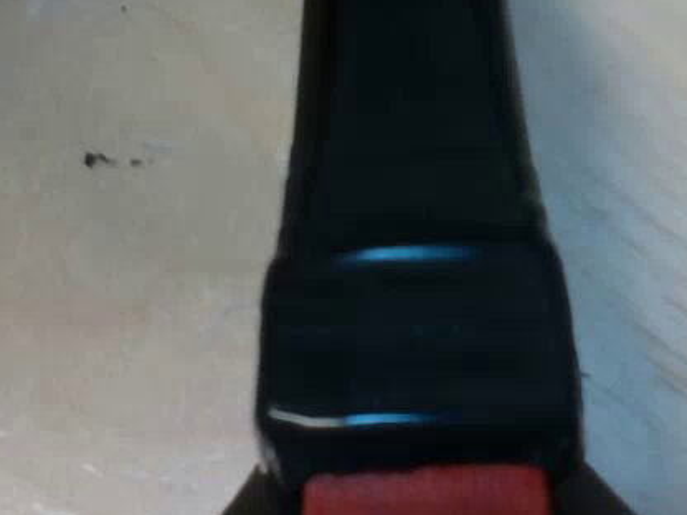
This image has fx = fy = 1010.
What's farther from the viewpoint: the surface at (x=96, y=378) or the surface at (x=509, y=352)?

the surface at (x=96, y=378)

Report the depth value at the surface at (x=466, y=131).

around 9.9 centimetres

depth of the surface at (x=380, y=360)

around 8.7 centimetres

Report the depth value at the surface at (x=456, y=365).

around 8.6 centimetres

